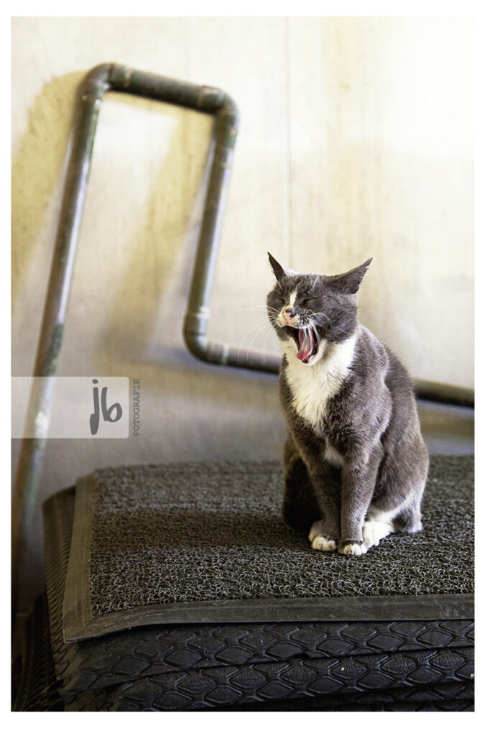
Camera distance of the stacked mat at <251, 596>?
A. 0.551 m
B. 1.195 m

B

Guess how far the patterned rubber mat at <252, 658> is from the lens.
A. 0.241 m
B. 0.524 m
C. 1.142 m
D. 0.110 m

C

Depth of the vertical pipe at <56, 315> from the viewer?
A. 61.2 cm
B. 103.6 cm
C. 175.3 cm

C

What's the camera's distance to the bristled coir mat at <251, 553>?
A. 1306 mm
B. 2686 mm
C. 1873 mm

A

